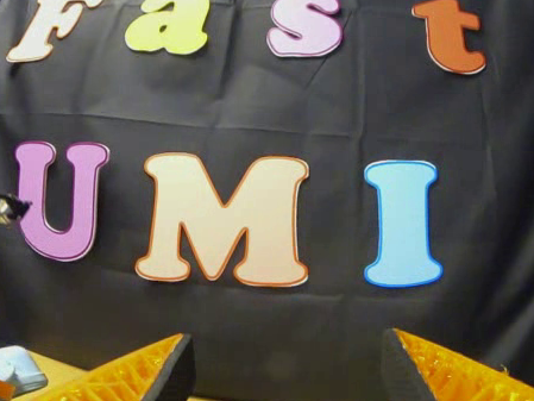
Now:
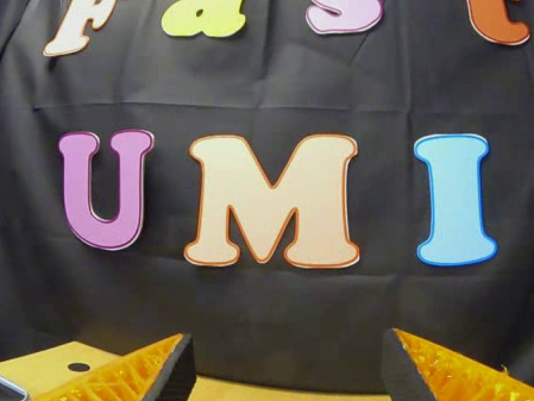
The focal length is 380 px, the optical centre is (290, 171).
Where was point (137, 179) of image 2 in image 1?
[91, 191]
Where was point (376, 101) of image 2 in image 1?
[329, 125]
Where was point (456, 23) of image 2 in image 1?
[413, 50]
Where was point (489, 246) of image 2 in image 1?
[435, 269]
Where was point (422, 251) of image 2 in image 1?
[370, 273]
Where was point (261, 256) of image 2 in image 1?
[211, 273]
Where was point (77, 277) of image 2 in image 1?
[29, 287]
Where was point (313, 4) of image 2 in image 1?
[275, 26]
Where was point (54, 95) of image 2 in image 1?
[13, 102]
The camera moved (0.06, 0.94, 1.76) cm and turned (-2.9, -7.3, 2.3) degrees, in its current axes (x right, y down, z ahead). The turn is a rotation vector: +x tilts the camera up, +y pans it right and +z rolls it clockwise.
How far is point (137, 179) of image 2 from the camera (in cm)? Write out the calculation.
Same point in image 1: (91, 191)
Lens distortion: too large to triangulate
Estimated depth ≈ 82.9 cm
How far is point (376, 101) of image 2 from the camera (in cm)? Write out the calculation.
Same point in image 1: (329, 125)
Lens distortion: too large to triangulate
Estimated depth ≈ 84.4 cm
